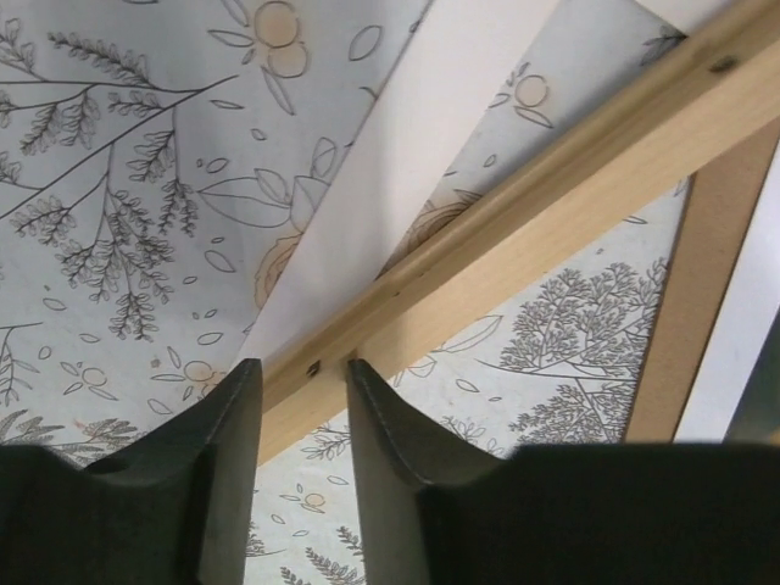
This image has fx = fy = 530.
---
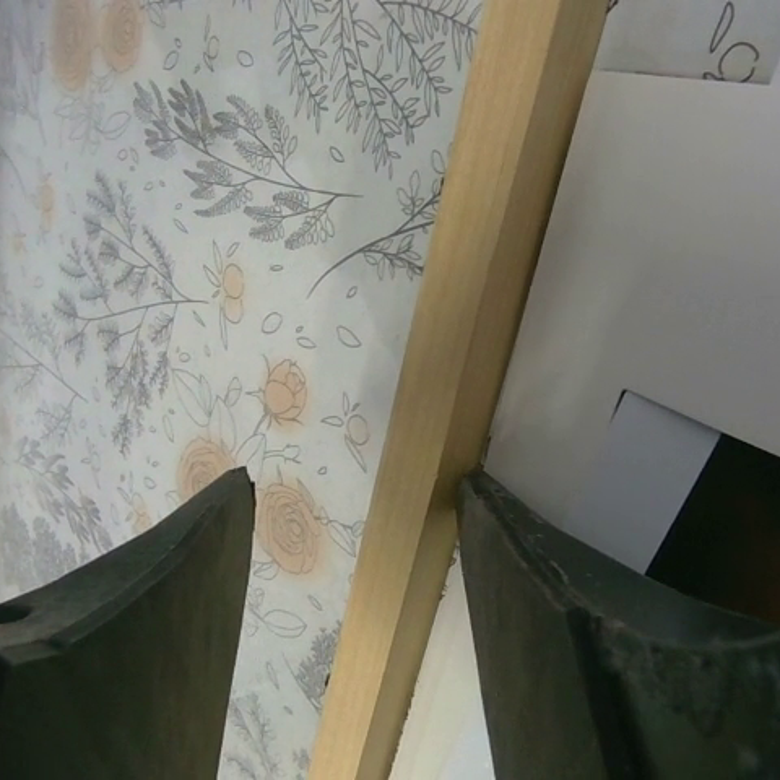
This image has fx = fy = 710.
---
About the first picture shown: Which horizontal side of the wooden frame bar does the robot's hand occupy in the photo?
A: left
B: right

A: left

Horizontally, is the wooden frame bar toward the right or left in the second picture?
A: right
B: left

A: right

